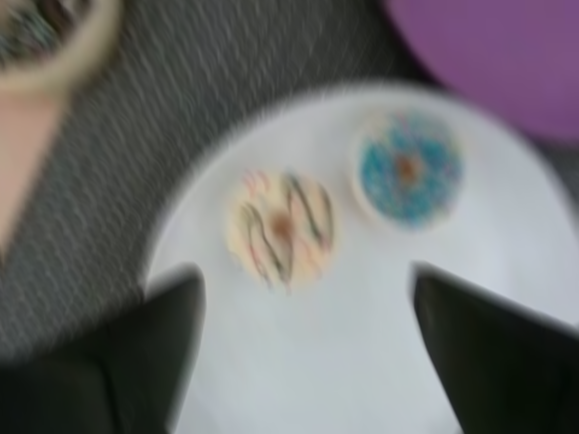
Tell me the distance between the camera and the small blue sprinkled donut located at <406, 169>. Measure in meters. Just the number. 0.165
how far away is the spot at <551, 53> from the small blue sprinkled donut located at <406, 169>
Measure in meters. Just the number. 0.093
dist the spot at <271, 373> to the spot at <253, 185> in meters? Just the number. 0.090
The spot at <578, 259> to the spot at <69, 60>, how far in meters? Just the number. 0.228
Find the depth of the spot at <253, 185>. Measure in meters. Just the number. 0.161
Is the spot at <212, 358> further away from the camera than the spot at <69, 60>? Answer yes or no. yes
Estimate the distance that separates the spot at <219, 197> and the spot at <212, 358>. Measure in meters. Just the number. 0.075
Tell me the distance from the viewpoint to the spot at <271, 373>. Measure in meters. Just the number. 0.184
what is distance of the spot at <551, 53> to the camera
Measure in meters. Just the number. 0.184
